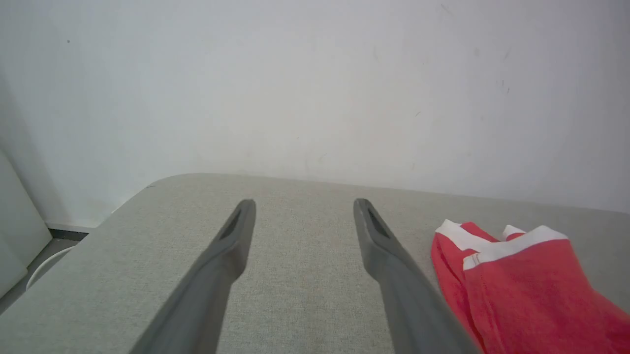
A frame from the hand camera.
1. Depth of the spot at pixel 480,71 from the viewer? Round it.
19 inches
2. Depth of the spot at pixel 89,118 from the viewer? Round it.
22 inches
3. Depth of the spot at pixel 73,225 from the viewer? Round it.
29 inches
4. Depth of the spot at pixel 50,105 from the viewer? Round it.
22 inches
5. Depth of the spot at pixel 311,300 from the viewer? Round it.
9 inches
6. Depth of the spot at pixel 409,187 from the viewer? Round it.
25 inches
